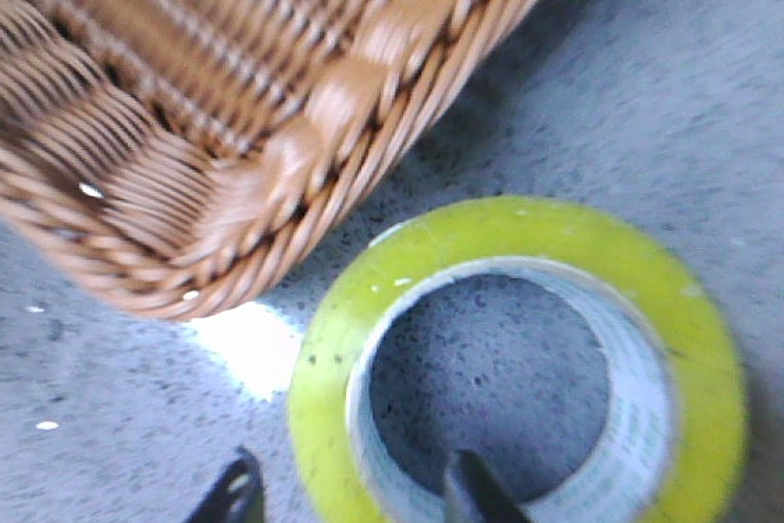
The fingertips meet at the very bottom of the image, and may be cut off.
### How much reach is still needed along the approach axis to get level with the tape seen at (637, 513)? No need to be exact. Spell it out.
Five centimetres

### As seen by the hand camera, should the hand move up or down to line up on the tape seen at (637, 513)?
Down

### what sideways move puts the gripper in line with the tape seen at (637, 513)? No need to be exact. Spell it out.
Seven centimetres right

